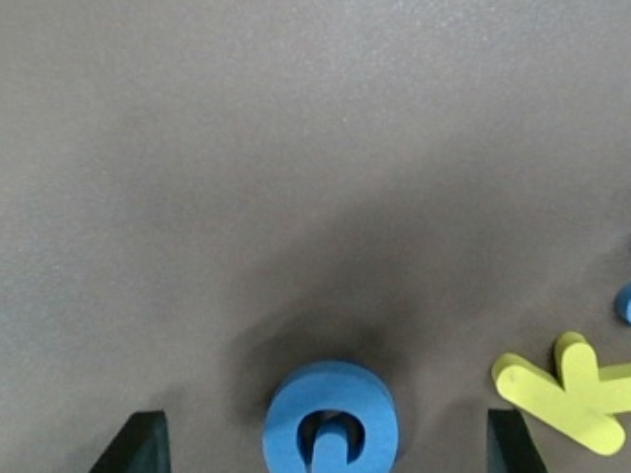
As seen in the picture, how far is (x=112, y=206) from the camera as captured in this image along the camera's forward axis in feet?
0.557

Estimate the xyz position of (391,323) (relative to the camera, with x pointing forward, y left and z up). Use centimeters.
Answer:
(16.9, -1.8, -2.0)

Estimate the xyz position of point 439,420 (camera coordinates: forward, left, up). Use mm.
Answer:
(173, -30, -44)

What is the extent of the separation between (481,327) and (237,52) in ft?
0.279

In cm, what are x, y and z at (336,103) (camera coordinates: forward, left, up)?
(15.9, -0.5, 3.0)

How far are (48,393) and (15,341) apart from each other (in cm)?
1.5

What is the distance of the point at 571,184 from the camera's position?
0.158 meters

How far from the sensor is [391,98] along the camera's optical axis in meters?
0.158

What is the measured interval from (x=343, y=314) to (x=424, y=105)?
5.3 centimetres

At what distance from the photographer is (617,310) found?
0.531ft

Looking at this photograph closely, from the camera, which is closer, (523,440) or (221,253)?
(523,440)

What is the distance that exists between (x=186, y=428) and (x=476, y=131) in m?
0.100

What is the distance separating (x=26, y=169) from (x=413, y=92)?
0.092m

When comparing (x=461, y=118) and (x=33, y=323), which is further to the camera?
(x=33, y=323)

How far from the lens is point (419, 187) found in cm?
16.2

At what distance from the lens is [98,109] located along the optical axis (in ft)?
0.542

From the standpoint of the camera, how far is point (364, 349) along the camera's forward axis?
0.563 ft

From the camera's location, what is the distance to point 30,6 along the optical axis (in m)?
0.162

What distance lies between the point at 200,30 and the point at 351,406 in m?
0.092

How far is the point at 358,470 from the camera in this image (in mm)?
170

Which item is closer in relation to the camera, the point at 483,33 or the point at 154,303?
the point at 483,33
